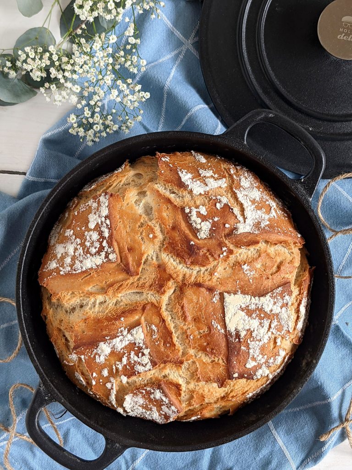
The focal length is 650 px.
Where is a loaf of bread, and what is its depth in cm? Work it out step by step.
Pixel: (176, 287)
Edges: (69, 377), (281, 202)
Size in pixels = √((281 - 69)² + (377 - 202)²) = 275 px
Actual size ≈ 21.9 cm
Distance = focal length × actual size / size in pixels = 650 × 21.9 / 275 = 51.8 cm
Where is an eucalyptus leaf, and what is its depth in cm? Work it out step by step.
Pixel: (34, 39)
Edges: (14, 45), (52, 34)
Size in pixels = √((52 - 14)² + (45 - 34)²) = 40 px
Actual size ≈ 3.7 cm
Distance = focal length × actual size / size in pixels = 650 × 3.7 / 40 = 60.1 cm
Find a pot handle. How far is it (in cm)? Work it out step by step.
Pixel: (292, 131)
Edges: (246, 114), (323, 170)
Size in pixels = √((323 - 246)² + (170 - 114)²) = 95 px
Actual size ≈ 8.1 cm
Distance = focal length × actual size / size in pixels = 650 × 8.1 / 95 = 55.4 cm
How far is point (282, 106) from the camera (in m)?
0.64
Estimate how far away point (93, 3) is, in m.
0.58
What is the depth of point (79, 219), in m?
0.54
